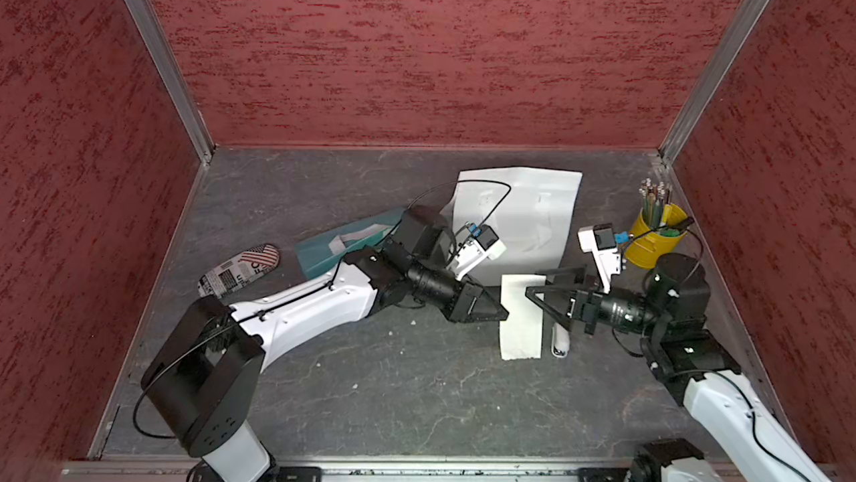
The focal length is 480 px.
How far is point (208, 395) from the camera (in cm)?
44.3
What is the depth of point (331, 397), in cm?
85.3
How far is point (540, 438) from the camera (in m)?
0.81
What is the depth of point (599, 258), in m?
0.67
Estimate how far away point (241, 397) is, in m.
0.46
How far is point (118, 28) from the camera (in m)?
0.92
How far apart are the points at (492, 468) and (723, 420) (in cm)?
39.0
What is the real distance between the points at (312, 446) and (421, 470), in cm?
18.4
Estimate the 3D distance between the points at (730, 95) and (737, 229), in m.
0.29
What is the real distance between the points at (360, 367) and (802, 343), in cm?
78.0
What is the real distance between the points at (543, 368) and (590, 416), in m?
0.11
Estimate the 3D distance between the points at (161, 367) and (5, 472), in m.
0.42
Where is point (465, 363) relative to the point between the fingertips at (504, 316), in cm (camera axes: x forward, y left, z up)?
14.3, 4.7, -12.3
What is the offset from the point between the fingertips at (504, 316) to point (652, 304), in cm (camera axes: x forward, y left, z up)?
-11.0, -17.5, 4.2
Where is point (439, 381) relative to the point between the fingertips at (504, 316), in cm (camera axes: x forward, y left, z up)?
12.1, 9.5, -14.8
